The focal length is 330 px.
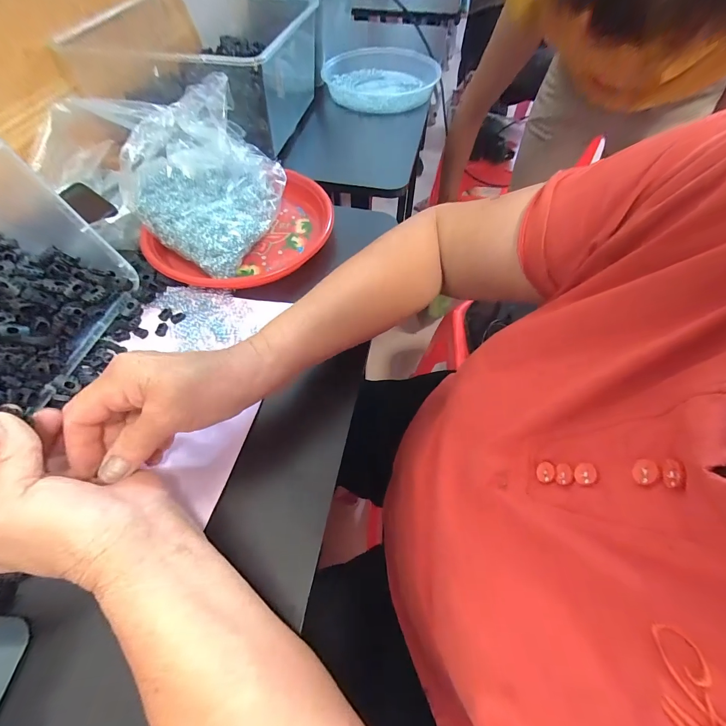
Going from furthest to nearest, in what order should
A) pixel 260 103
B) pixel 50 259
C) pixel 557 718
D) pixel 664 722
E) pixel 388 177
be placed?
pixel 388 177, pixel 260 103, pixel 50 259, pixel 557 718, pixel 664 722

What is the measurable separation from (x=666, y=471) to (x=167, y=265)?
0.47 metres

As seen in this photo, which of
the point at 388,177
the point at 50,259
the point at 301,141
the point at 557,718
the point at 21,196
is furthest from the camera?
the point at 388,177

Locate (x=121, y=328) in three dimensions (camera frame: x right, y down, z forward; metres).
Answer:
(-0.261, -0.037, 0.359)

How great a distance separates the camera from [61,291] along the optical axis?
0.34 m

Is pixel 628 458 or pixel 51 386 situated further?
pixel 51 386

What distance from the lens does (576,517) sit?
0.571 ft

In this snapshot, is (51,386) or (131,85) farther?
(131,85)

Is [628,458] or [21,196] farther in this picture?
[21,196]

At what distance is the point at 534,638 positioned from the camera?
0.523 feet

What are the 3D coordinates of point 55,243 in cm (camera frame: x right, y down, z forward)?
(-32.0, -12.5, 34.6)

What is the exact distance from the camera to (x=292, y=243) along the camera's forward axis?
446mm

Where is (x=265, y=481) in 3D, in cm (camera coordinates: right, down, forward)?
(-8.7, 10.5, 29.5)

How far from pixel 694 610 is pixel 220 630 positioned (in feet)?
0.71

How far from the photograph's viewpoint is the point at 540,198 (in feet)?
0.80

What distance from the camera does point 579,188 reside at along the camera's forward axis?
224 mm

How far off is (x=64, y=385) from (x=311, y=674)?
31.9cm

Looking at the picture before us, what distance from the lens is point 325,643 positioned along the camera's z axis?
37.9 cm

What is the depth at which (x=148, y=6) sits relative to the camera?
52.3 centimetres

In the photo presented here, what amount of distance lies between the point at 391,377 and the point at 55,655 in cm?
98.7

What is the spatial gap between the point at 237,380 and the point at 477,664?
21.9 cm

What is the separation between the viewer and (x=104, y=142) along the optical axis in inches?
19.28

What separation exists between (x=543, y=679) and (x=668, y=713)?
0.151 ft
